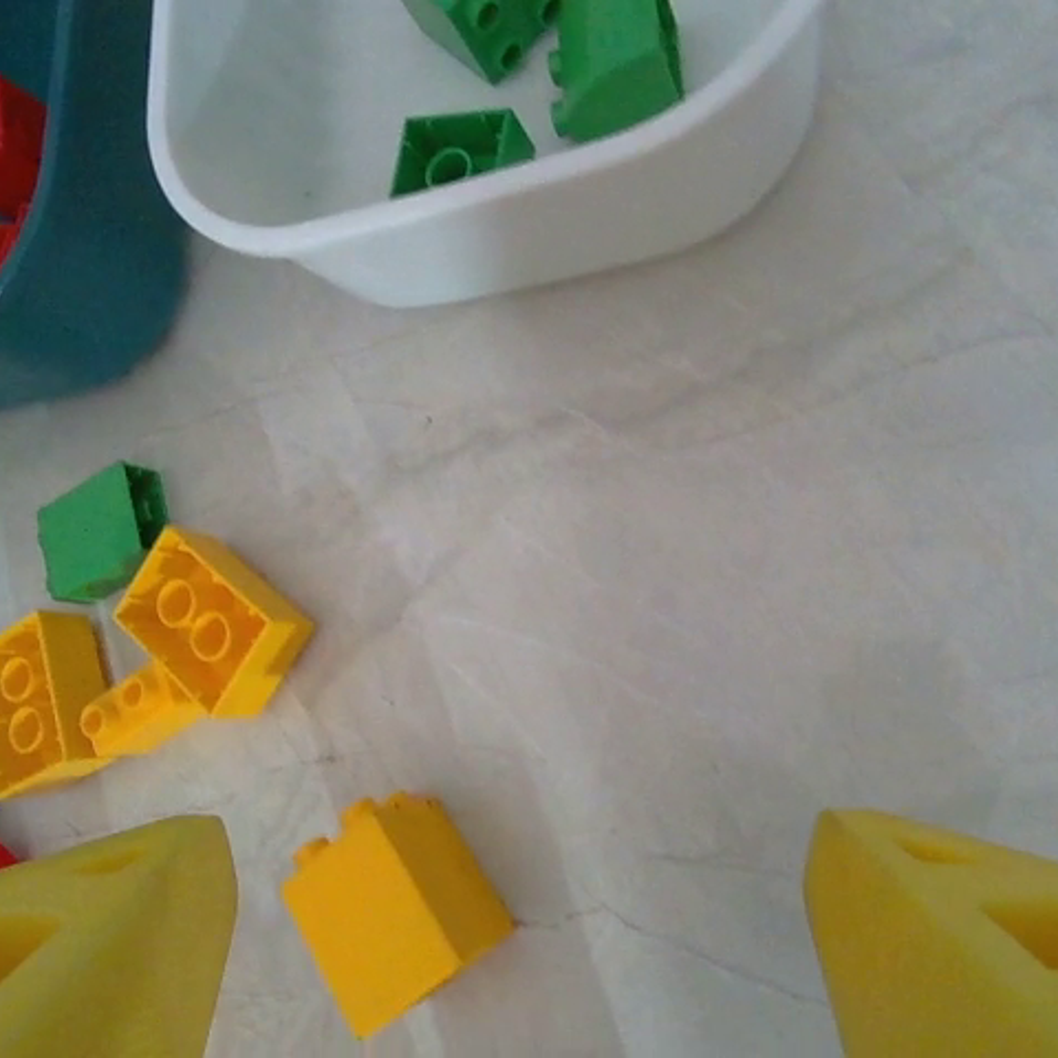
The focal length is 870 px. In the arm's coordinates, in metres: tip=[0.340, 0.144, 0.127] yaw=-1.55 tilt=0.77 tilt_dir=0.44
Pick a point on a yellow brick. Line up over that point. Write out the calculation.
Yellow brick: at (393, 911)
Going straight down, the gripper lands at: (703, 792)
Gap right in the picture ≈ -0.063 m
Gap up in the picture ≈ -0.024 m
Picture right, in the arm's axes = (cos(yaw), sin(yaw)) = (cos(-1.55), sin(-1.55)) = (0.021, -1.000)
Picture up, in the arm's axes = (-sin(yaw), cos(yaw)) = (1.000, 0.021)
Move = gap right × picture right + gap up × picture up = -0.063 × (0.021, -1.000) + (-0.024) × (1.000, 0.021) = (-0.025, 0.062) m
Target = tip + move = (0.340, 0.144) + (-0.025, 0.062) = (0.315, 0.206) m
Length of the move = √((-0.025)² + 0.062²) = 0.067 m
Lined up already (within 0.02 m)? 0.067 ≥ 0.02, so no
